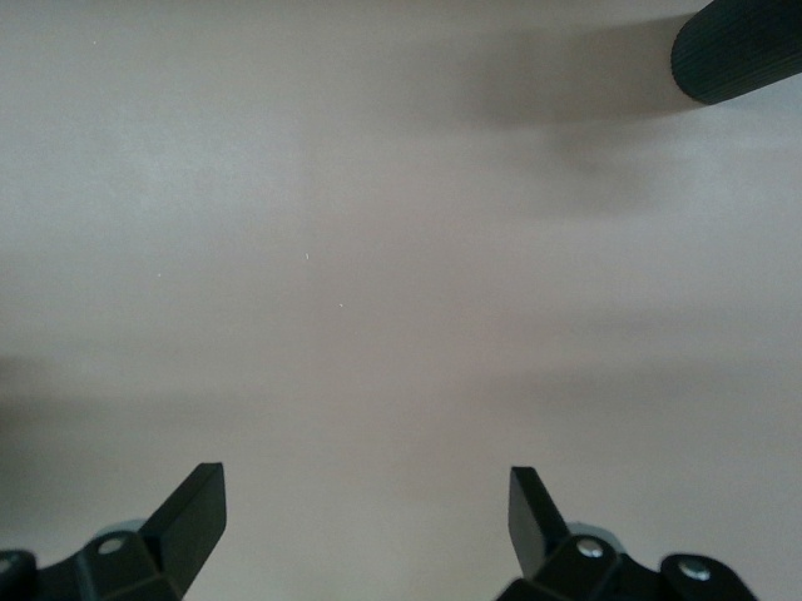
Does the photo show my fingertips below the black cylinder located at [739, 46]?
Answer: yes
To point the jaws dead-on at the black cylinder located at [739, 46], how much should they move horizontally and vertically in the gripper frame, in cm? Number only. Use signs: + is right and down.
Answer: +28, -24
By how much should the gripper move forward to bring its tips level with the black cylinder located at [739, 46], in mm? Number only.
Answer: 251
